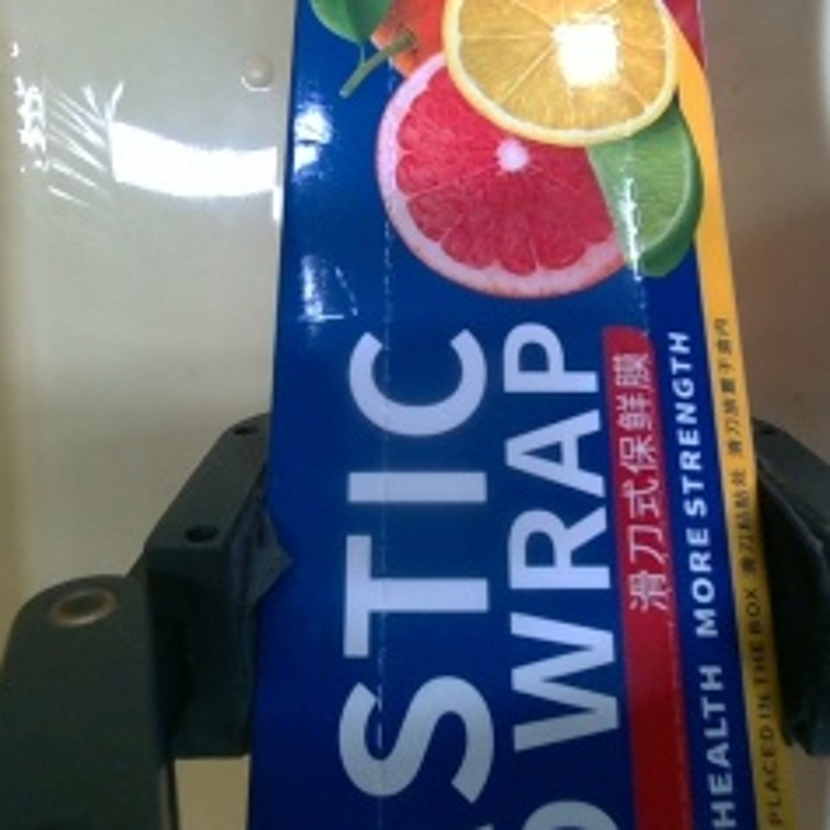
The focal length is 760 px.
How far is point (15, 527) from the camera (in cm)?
21.2
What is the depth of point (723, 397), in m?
0.084
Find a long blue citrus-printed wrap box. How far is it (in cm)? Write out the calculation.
Pixel: (520, 653)
Edge pixels: (274, 416), (747, 416)
Size in pixels = 747 - 274 = 473 px
True size ≈ 5.2 cm
Depth = focal length × true size / size in pixels = 760 × 5.2 / 473 = 8.4 cm
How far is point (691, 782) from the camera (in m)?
0.076
